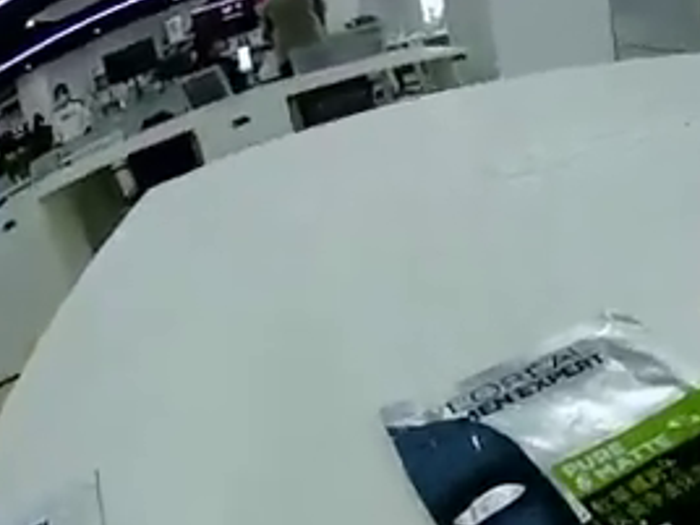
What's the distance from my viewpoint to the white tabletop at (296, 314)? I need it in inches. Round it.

13 in

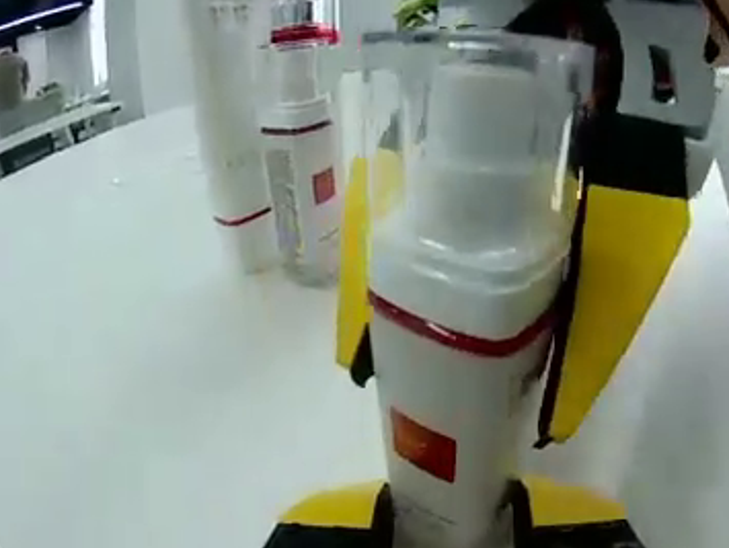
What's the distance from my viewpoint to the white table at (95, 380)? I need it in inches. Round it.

7 in

